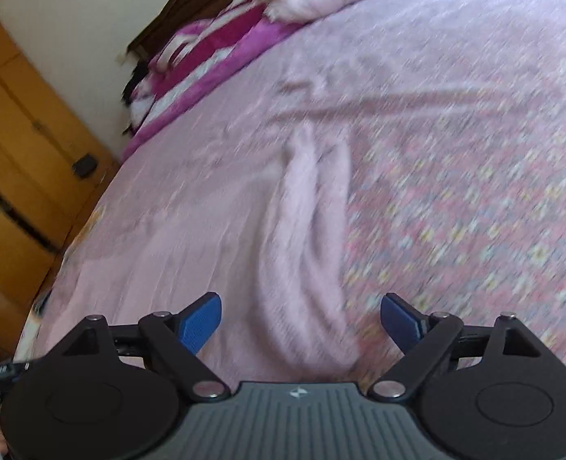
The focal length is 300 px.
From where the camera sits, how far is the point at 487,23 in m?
0.29

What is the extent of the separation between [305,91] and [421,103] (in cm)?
22.5

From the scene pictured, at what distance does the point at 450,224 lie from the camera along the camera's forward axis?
15.7 cm

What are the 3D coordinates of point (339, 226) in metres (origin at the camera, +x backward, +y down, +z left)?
(-0.200, -0.002, -0.037)

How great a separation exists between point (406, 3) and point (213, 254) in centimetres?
72.1

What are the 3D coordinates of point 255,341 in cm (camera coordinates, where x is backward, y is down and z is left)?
(-16.8, 6.4, 1.6)

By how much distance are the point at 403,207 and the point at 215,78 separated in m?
1.04

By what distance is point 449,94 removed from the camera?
227mm

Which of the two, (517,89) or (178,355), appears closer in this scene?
(178,355)

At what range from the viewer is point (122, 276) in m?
0.36

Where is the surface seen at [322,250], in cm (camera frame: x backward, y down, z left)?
(-18.1, 1.2, -2.4)

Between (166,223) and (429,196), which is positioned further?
(166,223)

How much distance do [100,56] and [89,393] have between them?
2607 millimetres

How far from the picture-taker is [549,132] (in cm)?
14.3

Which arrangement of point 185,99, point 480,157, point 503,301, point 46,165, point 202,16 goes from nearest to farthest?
point 503,301, point 480,157, point 185,99, point 202,16, point 46,165

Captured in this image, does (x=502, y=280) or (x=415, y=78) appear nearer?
(x=502, y=280)

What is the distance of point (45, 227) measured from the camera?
1.70m

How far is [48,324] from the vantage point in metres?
0.53

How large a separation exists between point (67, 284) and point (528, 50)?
3.096ft

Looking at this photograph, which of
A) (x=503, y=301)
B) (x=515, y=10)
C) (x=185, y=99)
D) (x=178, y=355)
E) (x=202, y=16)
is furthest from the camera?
(x=202, y=16)

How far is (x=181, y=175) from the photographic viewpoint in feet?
1.61

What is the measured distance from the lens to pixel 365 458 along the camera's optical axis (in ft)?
0.12

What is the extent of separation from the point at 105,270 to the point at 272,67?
60.3 centimetres
